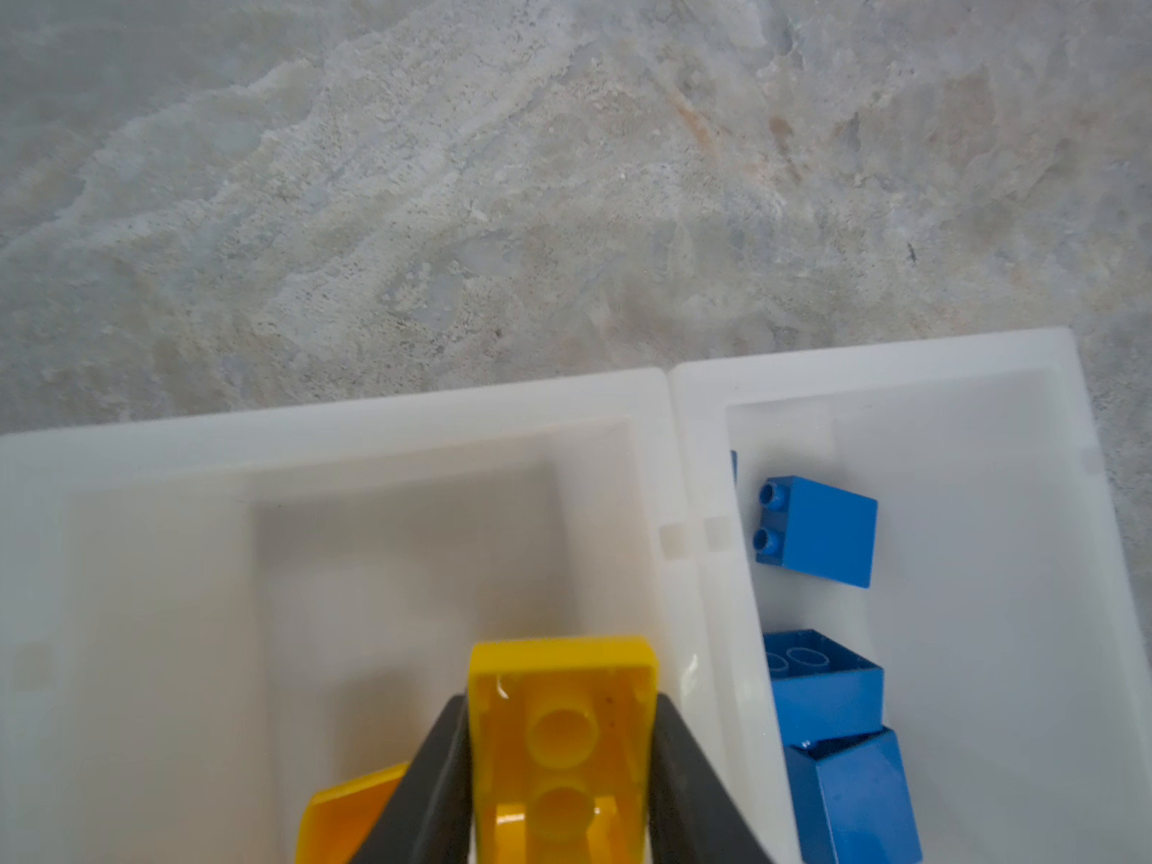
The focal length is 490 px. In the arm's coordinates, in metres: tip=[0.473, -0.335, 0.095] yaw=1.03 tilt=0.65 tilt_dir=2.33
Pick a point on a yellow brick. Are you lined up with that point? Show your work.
Yellow brick: at (559, 747)
Where the gripper would land if it went straight down: (554, 723)
Error right in the image: about -0.002 m
Error up in the image: about 0.002 m
Image right, in the arm's axes = (cos(yaw), sin(yaw)) = (cos(1.03), sin(1.03)) = (0.515, 0.857)
Image up, in the arm's axes = (-sin(yaw), cos(yaw)) = (-0.857, 0.515)
Move = error right * image right + error up * image up = -0.002 * (0.515, 0.857) + 0.002 * (-0.857, 0.515) = (-0.003, -0.001) m
Goal = tip + move = (0.473, -0.335) + (-0.003, -0.001) = (0.470, -0.336) m
Distance to move = sqrt((-0.003)^2 + (-0.001)^2) = 0.003 m
Lined up (within 0.02 m)? 0.003 < 0.02, so yes
